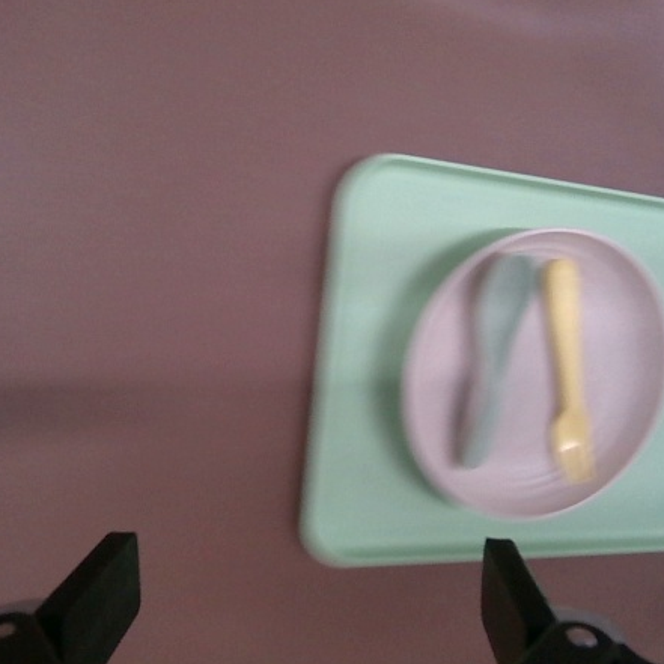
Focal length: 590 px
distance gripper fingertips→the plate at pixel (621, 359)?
0.325 m.

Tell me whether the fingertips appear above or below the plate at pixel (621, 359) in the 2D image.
Below.

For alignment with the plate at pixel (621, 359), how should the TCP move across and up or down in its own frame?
0.203 m right / 0.034 m up.

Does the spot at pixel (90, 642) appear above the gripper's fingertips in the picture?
No.

